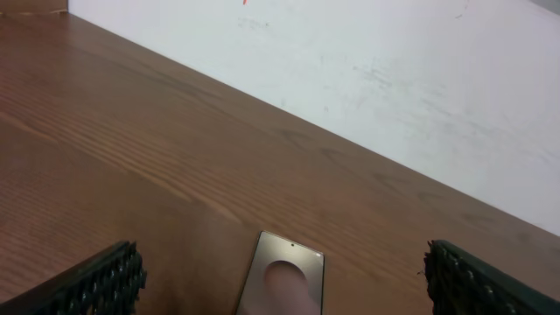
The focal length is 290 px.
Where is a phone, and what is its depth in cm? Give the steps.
Pixel: (283, 288)
Edges: (248, 272), (322, 294)
Size in pixels = sqrt((322 - 248)**2 + (294 - 272)**2) = 77 px
Real size ~ 7.5 cm
Distance = focal length * real size / size in pixels = 290 * 7.5 / 77 = 28.2 cm
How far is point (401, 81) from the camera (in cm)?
54.5
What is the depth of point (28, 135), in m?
0.297
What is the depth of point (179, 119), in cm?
43.3
